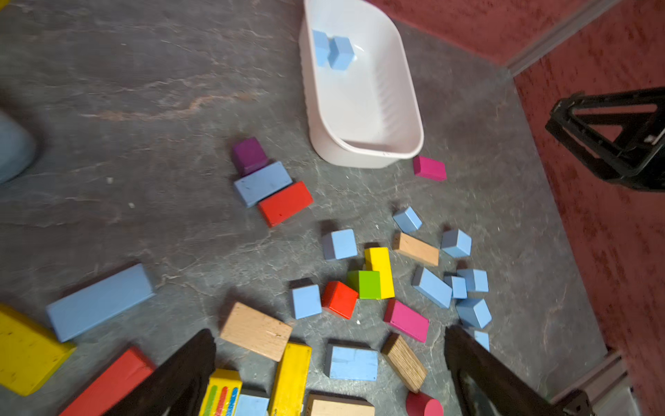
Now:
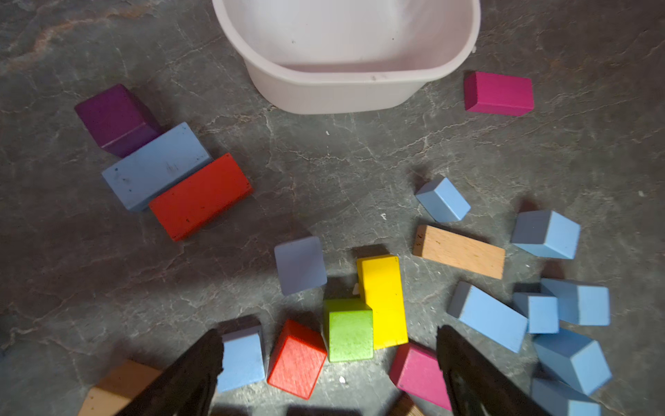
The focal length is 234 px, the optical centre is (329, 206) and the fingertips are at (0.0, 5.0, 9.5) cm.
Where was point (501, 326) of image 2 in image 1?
[440, 291]
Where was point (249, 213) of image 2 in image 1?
[307, 217]
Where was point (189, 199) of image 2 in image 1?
[282, 203]
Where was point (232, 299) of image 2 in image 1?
[297, 267]
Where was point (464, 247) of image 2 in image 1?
[420, 246]
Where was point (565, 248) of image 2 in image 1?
[466, 249]
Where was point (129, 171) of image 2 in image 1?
[250, 183]
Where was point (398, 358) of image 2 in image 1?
[389, 308]
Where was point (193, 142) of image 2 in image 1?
[284, 172]
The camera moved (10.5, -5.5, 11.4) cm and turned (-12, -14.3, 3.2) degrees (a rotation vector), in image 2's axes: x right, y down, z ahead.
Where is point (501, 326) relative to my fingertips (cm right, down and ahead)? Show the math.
Match in image 1: (440, 291)
Lens distortion: small
With the camera's turn undone = (440, 291) rotated by (12, 14.3, -3.2) degrees = (518, 239)
Shift in y = 239 - 326 = -87 px
Pixels from centre = 239 - 206 = 33 px
Depth = (focal length · move down - pixels from centre · move ahead) / shift = (234 · (-5.5) - 33 · 11.4) / (-87) = (-1287 - 376.2) / (-87) = -1663.2 / (-87) = 19.1 cm
Right of the camera ≈ 14.1 cm
Down from the camera ≈ 9.3 cm
Offset = (right, down, depth) - fingertips = (14.1, 9.3, 19.1) - (0.0, 5.0, 9.5) = (14.1, 4.3, 9.6) cm
Between the fingers? no
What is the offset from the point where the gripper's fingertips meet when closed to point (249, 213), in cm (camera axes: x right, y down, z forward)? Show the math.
Match in image 1: (307, 217)
Lens distortion: small
With the camera's turn undone = (307, 217) rotated by (12, 14.3, -3.2) degrees = (365, 167)
Shift in x = 365 - 249 = 116 px
Pixels from centre = 365 - 329 = 36 px
Depth = (focal length · move right - pixels from centre · move ahead) / shift = (234 · 10.5 - 36 · 11.4) / 116 = (2457 - 410.4) / 116 = 2046.6 / 116 = 17.6 cm
Right of the camera = (x - centre x) · depth / focal length = (249 - 329) · 17.6 / 234 = -6.0 cm
Down from the camera = (y - centre y) · depth / focal length = (213 - 206) · 17.6 / 234 = 0.5 cm
Offset = (right, down, depth) - fingertips = (-6.0, 0.5, 17.6) - (0.0, 5.0, 9.5) = (-6.0, -4.5, 8.1) cm
Between the fingers? no
